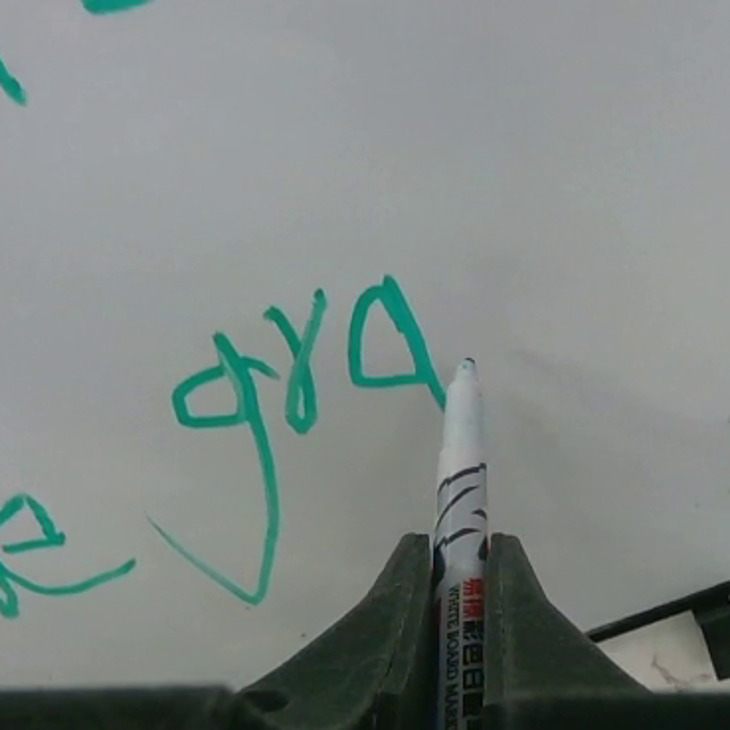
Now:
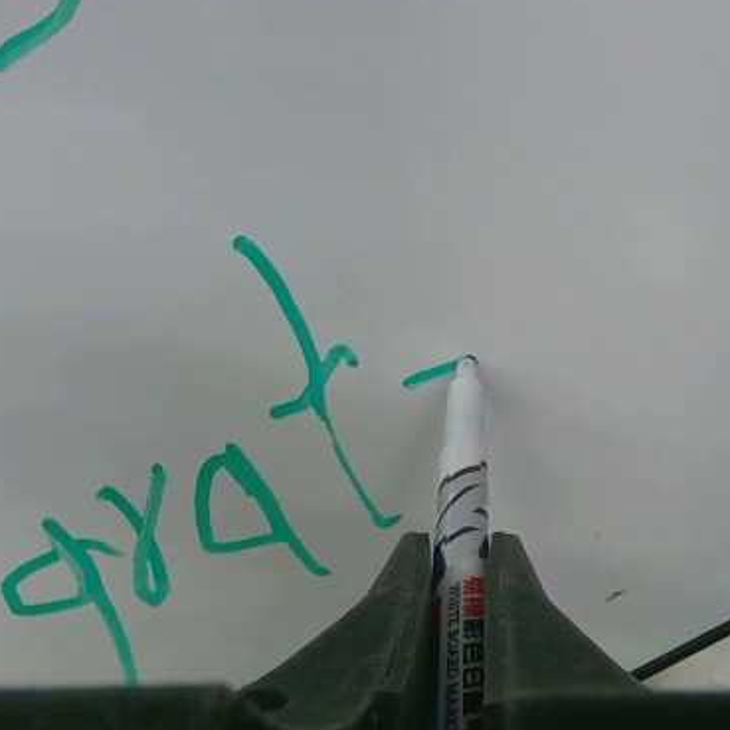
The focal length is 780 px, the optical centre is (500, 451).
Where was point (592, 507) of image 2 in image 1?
[719, 387]
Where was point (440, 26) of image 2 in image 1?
out of view
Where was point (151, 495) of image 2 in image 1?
[300, 319]
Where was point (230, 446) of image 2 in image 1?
[377, 277]
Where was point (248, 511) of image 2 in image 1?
[386, 347]
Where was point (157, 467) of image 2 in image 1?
[308, 291]
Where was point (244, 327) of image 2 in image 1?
[402, 155]
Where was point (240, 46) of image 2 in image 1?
out of view
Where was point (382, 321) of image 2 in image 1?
[533, 161]
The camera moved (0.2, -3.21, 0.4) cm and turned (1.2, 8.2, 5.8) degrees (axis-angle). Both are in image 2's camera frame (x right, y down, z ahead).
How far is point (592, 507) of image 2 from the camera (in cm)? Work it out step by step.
Same point in image 1: (719, 387)
Lens distortion: small
Without the rotation = (719, 387) rotated by (-1.2, -8.2, -5.8) degrees = (596, 389)
Parallax in y = 389 - 507 = -118 px
Pixels from centre = 389 - 451 = -62 px
Depth = (focal length * move down - pixels from centre * move ahead) / parallax = (780 * (-3.21) - (-62) * 0.4) / (-118) = (-2503.8 - (-24.8)) / (-118) = -2479 / (-118) = 21.0 cm
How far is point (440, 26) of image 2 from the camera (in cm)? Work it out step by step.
Same point in image 1: out of view, so can't triangulate
Depth ≈ 14.6 cm
